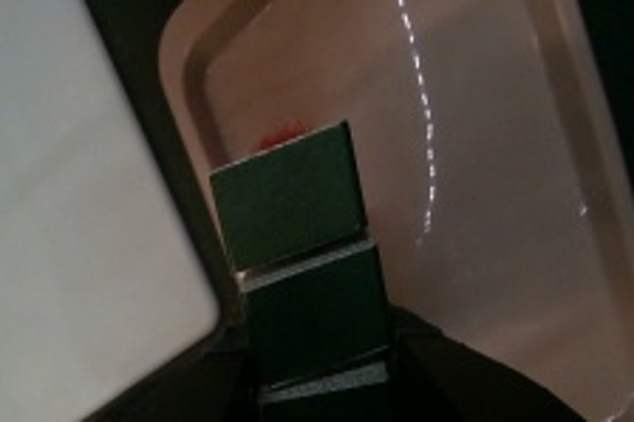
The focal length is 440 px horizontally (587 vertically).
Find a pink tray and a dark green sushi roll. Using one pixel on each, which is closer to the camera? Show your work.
Pink tray: at (496, 171), depth ≈ 18.7 cm
Dark green sushi roll: at (295, 213), depth ≈ 10.7 cm
Compare the depths: 10.7 < 18.7
Answer: dark green sushi roll
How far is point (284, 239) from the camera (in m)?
0.11
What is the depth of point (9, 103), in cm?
21.1
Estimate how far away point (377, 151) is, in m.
0.19
